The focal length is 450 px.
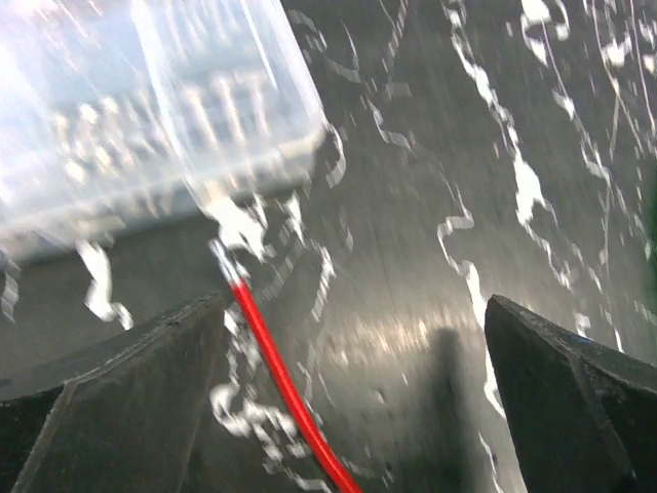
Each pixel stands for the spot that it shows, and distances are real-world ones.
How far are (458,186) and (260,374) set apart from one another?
0.388 ft

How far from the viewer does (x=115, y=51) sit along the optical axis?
17.9cm

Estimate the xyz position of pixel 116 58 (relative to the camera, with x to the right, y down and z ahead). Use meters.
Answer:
(-0.082, -0.073, 0.178)

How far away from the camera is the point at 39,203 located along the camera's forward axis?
0.158 m

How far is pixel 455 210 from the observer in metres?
0.196

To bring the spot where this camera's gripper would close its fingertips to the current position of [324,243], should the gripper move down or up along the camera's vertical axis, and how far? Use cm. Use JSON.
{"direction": "up", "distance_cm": 2.0}

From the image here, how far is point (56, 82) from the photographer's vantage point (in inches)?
6.81

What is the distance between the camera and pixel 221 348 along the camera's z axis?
0.173m

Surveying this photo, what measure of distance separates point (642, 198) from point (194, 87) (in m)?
0.205

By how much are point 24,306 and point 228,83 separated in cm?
11.8

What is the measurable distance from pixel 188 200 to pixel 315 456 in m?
0.108

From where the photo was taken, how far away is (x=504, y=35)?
0.235m

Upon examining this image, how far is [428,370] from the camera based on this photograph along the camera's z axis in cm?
17.1

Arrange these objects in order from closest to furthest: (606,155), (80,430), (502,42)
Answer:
(80,430) < (606,155) < (502,42)

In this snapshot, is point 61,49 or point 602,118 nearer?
point 61,49

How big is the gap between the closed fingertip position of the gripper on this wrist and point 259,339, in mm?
44

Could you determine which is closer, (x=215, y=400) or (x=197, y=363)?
(x=197, y=363)

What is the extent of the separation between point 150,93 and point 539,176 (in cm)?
17.2

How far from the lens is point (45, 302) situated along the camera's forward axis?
0.589ft

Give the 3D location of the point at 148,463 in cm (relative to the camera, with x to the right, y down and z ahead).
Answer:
(-4.0, 4.8, 10.0)

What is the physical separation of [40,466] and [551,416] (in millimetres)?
96

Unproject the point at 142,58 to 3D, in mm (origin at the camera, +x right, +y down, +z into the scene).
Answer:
(-73, -74, 178)

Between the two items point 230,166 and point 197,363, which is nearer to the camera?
point 197,363

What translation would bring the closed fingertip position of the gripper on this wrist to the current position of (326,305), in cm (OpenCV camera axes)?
(-0.9, 0.5, 3.1)

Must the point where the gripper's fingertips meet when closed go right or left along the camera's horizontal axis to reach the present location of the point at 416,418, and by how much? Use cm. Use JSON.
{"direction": "right", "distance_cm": 2.5}

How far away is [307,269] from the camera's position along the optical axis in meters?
0.185

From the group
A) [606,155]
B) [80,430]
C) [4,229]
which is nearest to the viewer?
[80,430]
